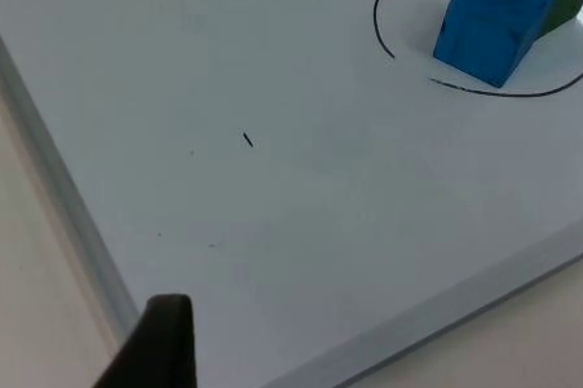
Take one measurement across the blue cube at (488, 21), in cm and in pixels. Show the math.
True size: about 5.7 cm
Edges: (449, 2), (532, 42)
Apparent size = sqrt((532 - 449)^2 + (42 - 2)^2) = 92 px
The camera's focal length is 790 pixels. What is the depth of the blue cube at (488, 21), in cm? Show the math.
Depth = focal length * true size / apparent size = 790 * 5.7 / 92 = 48.9 cm
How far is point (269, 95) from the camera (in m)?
0.510
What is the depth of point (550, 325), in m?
0.410
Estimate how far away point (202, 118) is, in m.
0.498
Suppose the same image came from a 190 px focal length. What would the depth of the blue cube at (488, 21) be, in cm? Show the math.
Depth = focal length * true size / apparent size = 190 * 5.7 / 92 = 11.8 cm
